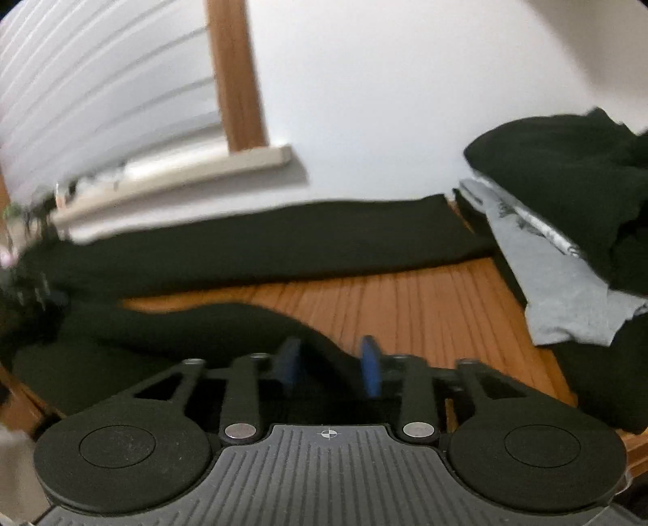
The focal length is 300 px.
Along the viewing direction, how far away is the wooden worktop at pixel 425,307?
approximately 236 mm
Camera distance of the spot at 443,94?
approximately 369 mm
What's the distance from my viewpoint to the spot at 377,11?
approximately 320 mm
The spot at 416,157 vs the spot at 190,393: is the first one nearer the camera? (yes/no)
no
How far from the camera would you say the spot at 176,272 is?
approximately 329 mm
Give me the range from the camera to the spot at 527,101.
approximately 342 mm
